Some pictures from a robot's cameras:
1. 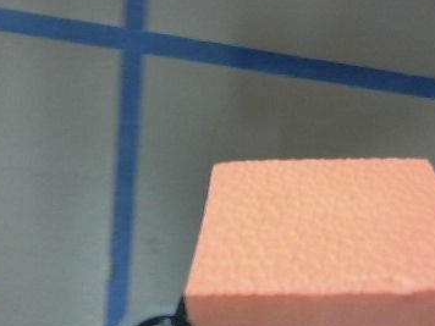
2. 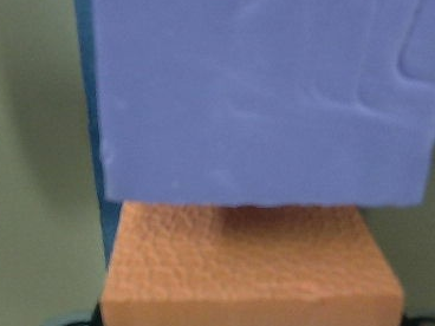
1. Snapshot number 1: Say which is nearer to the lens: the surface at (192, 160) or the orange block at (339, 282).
orange block at (339, 282)
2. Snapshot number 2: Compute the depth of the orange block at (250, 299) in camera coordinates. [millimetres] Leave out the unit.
105
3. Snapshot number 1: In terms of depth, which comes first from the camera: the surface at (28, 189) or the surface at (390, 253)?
surface at (390, 253)
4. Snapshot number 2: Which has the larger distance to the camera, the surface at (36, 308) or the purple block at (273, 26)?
surface at (36, 308)
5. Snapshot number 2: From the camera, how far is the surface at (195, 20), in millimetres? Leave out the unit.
88
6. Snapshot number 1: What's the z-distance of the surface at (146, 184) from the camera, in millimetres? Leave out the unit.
273
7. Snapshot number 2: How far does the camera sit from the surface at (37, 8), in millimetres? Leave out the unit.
145
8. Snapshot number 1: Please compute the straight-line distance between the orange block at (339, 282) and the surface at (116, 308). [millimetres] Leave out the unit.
205
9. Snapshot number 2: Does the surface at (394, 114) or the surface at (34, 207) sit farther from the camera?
surface at (34, 207)
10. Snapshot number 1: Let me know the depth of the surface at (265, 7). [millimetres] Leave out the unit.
245
